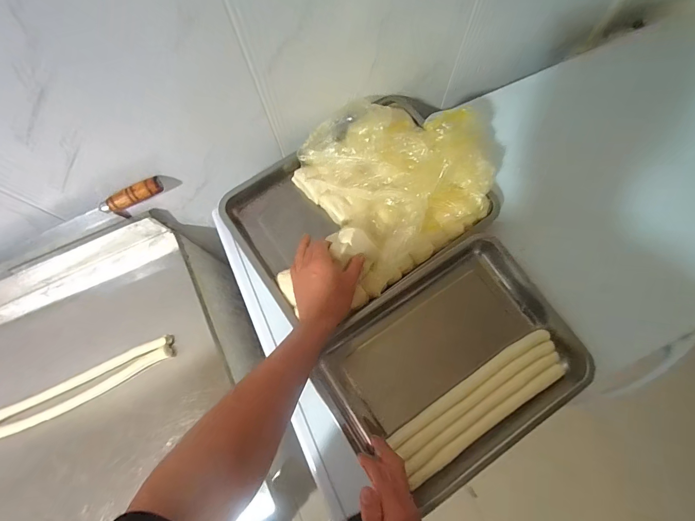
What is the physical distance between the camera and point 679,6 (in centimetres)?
84.0

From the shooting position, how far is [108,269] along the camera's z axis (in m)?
0.734

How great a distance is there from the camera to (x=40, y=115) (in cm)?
42.7

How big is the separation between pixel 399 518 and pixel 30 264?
2.546 feet

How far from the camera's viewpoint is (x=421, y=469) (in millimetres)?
512

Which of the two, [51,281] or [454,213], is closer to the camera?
[454,213]

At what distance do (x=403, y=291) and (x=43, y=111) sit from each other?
566 millimetres

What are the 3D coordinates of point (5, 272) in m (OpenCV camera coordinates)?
(-0.648, 0.022, 0.631)

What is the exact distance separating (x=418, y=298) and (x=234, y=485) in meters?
0.392

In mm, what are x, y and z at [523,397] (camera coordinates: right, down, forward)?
(286, 222, 540)

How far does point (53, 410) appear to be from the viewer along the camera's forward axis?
24.78 inches

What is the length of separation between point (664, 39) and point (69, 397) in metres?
1.498

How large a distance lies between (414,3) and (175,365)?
813mm

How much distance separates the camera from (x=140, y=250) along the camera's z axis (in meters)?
0.740

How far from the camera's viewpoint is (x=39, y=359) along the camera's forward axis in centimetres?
71.3

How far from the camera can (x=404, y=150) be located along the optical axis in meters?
0.569

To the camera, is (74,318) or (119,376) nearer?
(119,376)

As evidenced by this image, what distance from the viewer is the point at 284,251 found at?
0.627 m

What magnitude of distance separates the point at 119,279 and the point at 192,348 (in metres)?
0.225

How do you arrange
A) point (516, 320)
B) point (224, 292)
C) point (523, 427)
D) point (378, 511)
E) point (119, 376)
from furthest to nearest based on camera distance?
1. point (224, 292)
2. point (119, 376)
3. point (516, 320)
4. point (523, 427)
5. point (378, 511)

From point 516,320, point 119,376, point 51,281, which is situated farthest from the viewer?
point 51,281

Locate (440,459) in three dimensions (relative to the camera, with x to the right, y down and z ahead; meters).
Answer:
(0.146, 0.311, 0.519)

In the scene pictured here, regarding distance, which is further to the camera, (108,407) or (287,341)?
(108,407)
